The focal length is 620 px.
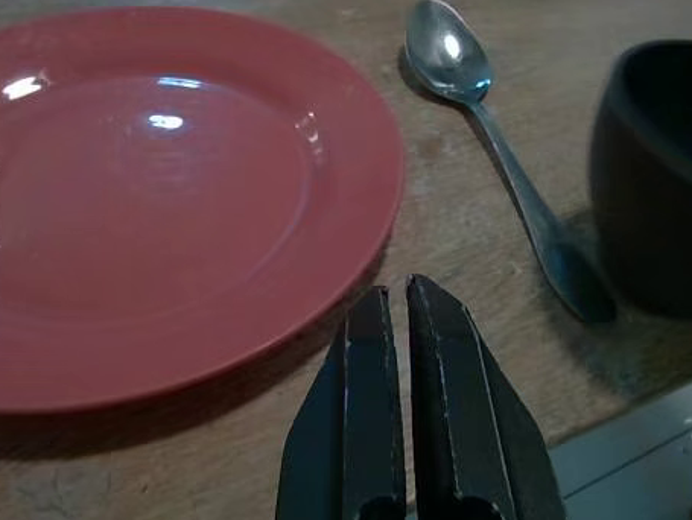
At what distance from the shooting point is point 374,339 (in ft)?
0.294

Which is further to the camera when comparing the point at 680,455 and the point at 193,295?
the point at 680,455

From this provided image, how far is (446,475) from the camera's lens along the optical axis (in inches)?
2.71

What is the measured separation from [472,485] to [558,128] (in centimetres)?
24.5

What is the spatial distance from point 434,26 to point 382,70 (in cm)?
3.2

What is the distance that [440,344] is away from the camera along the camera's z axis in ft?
0.277

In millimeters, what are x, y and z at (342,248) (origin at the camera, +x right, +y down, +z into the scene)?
(-1, -4, 206)

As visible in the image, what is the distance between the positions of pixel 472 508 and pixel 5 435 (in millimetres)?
149

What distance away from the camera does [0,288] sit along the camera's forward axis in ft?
0.635

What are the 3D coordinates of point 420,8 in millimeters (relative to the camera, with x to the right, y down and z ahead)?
(37, -124, 302)

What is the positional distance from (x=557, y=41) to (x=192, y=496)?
0.293 meters

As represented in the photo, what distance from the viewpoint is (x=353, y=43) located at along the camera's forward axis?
0.319 m

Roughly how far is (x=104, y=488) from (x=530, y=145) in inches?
8.26

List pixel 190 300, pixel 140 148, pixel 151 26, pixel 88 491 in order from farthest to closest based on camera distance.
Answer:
pixel 151 26, pixel 140 148, pixel 190 300, pixel 88 491

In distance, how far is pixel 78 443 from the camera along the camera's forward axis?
0.171 meters

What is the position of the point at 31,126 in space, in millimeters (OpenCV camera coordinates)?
(-125, -53, 245)

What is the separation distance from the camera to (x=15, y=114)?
24.9 centimetres

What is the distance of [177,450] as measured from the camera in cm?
17.2

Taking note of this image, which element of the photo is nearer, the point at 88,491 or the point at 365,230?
the point at 88,491

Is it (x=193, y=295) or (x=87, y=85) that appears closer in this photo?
(x=193, y=295)

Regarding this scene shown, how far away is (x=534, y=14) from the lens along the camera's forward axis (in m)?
0.354

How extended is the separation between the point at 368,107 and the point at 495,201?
6.4cm

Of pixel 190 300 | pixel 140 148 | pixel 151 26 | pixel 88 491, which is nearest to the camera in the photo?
pixel 88 491
